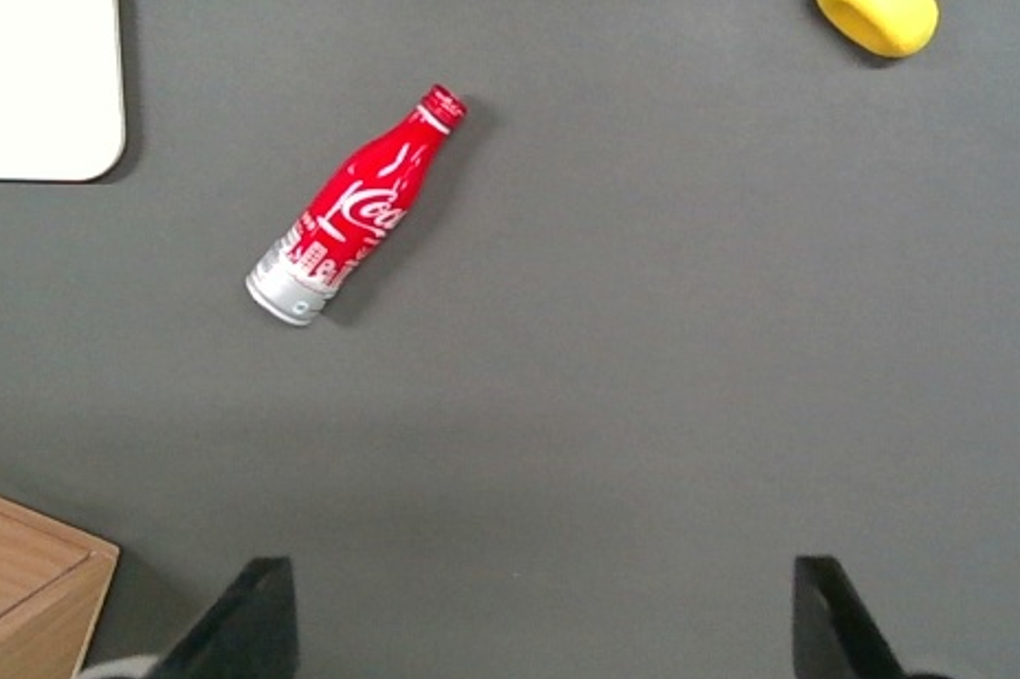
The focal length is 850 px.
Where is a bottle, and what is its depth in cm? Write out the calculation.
Location: (374, 183)
Endpoints: (270, 310), (453, 97)
Size in the image = √((453 − 270)² + (310 − 97)²) = 281 px
True size ≈ 18.7 cm
Distance from the camera = focal length × true size / size in the image = 850 × 18.7 / 281 = 56.6 cm
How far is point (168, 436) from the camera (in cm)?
62.9
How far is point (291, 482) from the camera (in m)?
0.63
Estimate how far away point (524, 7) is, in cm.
57.6
